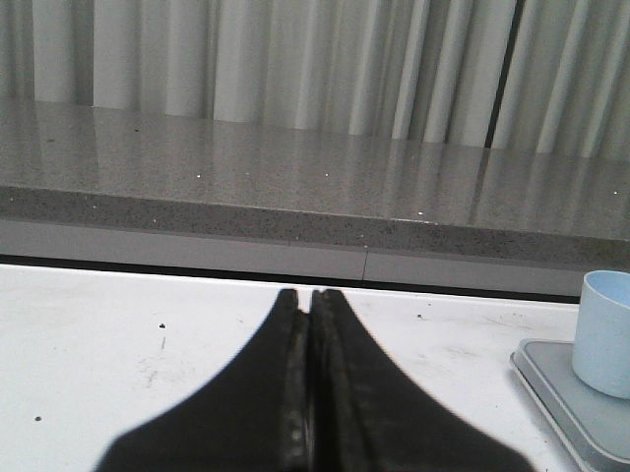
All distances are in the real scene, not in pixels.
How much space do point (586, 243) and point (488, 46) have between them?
673 millimetres

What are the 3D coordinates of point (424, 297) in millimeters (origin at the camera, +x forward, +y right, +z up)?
(602, 136, -104)

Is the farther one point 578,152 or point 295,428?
point 578,152

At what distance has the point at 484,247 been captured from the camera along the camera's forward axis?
59.2 cm

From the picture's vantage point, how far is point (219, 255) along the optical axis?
589 millimetres

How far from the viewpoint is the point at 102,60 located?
1.07 meters

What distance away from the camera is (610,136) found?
1.25m

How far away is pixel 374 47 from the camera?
1102 millimetres

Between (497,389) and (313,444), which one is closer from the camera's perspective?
(313,444)

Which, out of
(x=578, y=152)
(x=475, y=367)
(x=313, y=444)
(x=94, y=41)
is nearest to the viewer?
(x=313, y=444)

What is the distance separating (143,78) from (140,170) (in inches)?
21.81

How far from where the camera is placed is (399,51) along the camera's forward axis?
113.2 centimetres

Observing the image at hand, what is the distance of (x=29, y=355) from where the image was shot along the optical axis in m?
0.42

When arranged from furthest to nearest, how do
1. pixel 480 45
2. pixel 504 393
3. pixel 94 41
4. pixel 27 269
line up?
pixel 480 45 > pixel 94 41 > pixel 27 269 > pixel 504 393

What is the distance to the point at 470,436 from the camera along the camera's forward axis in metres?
0.06

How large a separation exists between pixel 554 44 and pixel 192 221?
0.99 metres

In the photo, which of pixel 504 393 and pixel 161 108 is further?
pixel 161 108

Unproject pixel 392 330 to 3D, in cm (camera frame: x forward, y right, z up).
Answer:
(52.0, 8.2, -12.6)

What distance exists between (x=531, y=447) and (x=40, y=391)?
15.11 inches

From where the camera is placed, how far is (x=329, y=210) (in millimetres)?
581

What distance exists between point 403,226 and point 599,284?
8.63 inches

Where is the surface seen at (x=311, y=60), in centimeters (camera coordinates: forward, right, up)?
(110.1, -0.9, 35.0)

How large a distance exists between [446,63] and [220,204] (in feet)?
2.56
